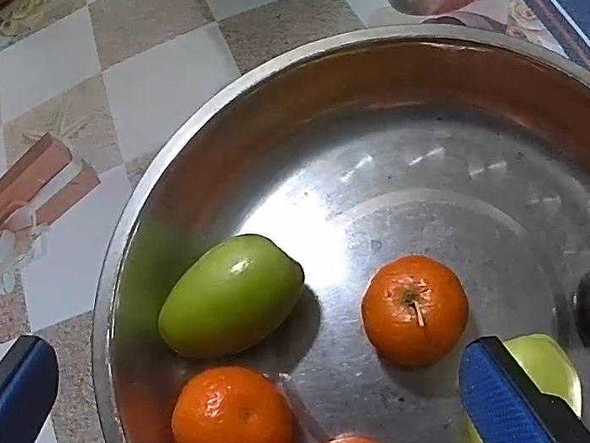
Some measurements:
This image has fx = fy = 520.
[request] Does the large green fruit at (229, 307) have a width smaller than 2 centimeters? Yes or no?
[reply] No.
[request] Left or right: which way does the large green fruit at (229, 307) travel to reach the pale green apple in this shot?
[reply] Right.
